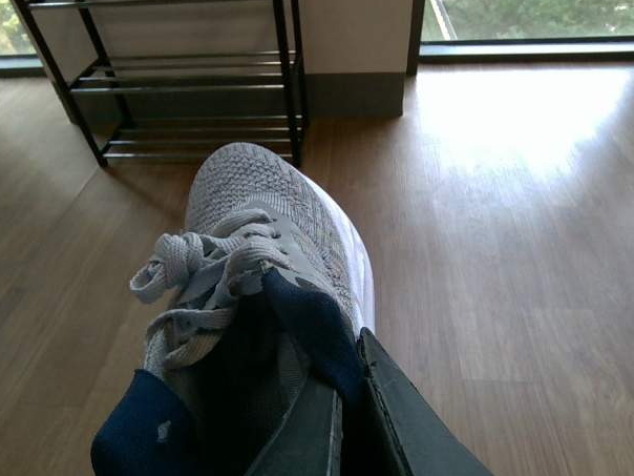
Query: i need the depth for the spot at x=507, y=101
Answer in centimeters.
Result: The range from the camera to the spot at x=507, y=101 is 121.8cm.
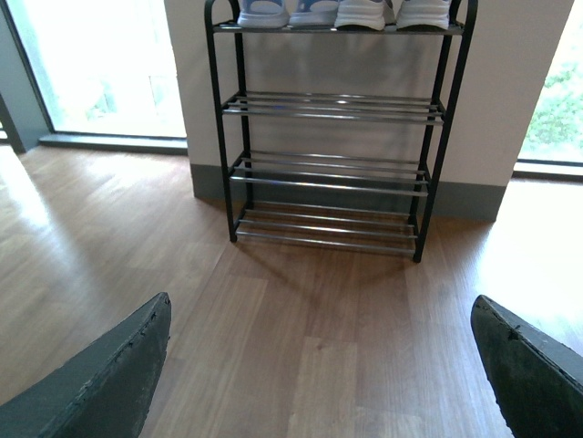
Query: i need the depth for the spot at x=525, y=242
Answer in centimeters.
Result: The range from the camera to the spot at x=525, y=242 is 97.8cm.
